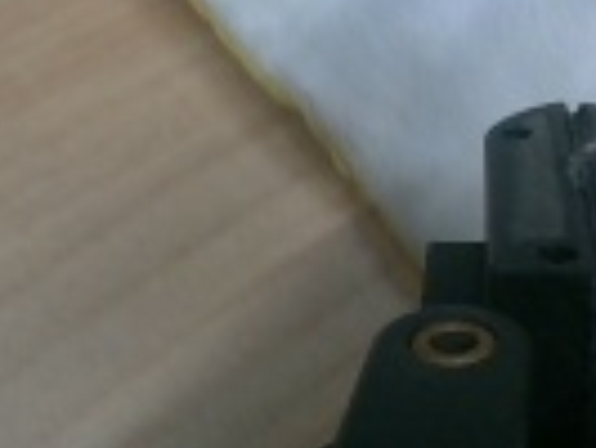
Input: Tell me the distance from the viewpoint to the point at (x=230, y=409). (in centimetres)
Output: 12.0
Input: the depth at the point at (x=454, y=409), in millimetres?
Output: 65
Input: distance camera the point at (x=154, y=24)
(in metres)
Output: 0.143
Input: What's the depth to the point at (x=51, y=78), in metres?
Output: 0.139
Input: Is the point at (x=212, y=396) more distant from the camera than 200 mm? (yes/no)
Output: No.
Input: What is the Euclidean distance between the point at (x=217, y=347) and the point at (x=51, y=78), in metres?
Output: 0.045
